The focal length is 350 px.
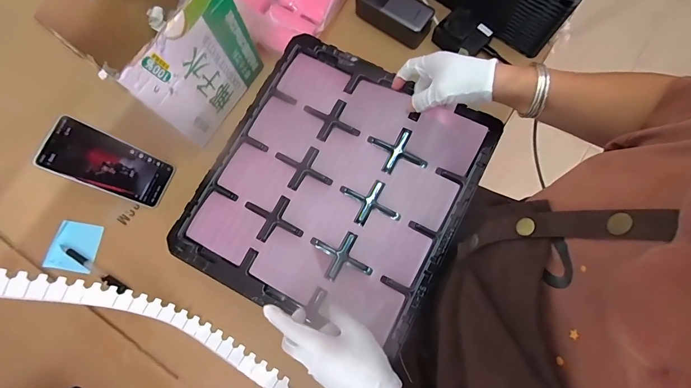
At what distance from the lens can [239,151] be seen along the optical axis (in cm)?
50.7

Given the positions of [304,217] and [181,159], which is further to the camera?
[181,159]

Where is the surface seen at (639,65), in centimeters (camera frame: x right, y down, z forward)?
(165.4, -72.2, 198.3)

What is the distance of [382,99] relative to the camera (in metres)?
0.503

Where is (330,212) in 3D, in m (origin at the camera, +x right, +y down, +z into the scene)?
(-0.020, 0.025, 0.487)

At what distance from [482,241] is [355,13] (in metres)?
0.474

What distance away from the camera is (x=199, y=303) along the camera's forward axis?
535 millimetres

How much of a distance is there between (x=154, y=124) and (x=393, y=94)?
0.381m

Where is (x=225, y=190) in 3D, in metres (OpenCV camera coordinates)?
(-0.169, -0.004, 0.497)

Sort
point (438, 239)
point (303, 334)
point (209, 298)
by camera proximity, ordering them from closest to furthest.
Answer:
point (303, 334) < point (438, 239) < point (209, 298)

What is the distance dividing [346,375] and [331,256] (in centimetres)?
15.1

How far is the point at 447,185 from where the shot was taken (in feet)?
1.571

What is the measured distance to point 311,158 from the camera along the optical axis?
0.500 metres

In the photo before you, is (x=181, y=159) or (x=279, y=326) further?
(x=181, y=159)

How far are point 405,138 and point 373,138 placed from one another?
44 mm

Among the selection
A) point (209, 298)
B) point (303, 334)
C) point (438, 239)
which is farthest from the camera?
point (209, 298)

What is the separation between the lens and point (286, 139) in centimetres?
51.4

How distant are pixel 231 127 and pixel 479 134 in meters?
0.409

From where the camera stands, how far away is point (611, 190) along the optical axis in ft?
0.875

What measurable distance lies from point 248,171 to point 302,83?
6.16 inches

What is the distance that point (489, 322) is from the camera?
32.9 centimetres

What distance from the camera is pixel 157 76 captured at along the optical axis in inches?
17.07

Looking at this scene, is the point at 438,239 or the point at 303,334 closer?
the point at 303,334
